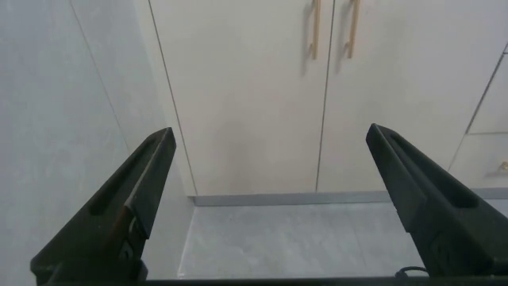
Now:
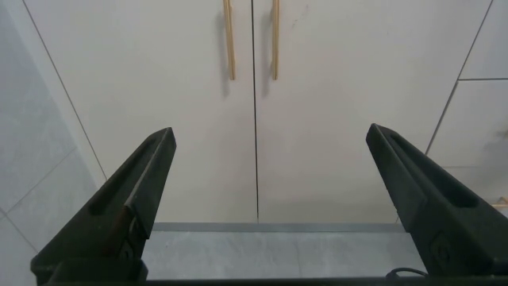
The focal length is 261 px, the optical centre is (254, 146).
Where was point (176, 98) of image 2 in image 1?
[261, 77]
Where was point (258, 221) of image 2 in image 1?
[316, 190]
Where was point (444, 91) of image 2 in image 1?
[489, 63]
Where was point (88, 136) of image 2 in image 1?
[179, 114]
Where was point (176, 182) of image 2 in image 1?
[249, 155]
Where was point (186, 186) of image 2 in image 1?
[257, 158]
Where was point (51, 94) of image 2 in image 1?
[155, 77]
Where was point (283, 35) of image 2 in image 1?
[358, 19]
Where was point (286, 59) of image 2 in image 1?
[358, 40]
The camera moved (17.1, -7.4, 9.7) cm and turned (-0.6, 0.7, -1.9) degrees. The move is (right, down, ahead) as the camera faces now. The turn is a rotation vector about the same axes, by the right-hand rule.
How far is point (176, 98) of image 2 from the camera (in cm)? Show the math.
In image 1: (261, 77)
Lens distortion: small
With the camera's turn undone = (261, 77) rotated by (0.6, -0.7, 1.9) degrees = (260, 74)
Shift in x = 260 - 176 = 84 px
Pixels from centre = 260 - 254 = 6 px
Depth = (focal length * move right - pixels from centre * move ahead) / shift = (261 * 17.1 - 6 * 9.7) / 84 = (4463.1 - 58.2) / 84 = 4404.9 / 84 = 52.4 cm
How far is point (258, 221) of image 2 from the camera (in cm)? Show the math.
In image 1: (316, 190)
Lens distortion: small
With the camera's turn undone = (316, 190) rotated by (0.6, -0.7, 1.9) degrees = (311, 189)
Shift in x = 311 - 258 = 53 px
Pixels from centre = 311 - 254 = 57 px
Depth = (focal length * move right - pixels from centre * move ahead) / shift = (261 * 17.1 - 57 * 9.7) / 53 = (4463.1 - 552.9) / 53 = 3910.2 / 53 = 73.8 cm
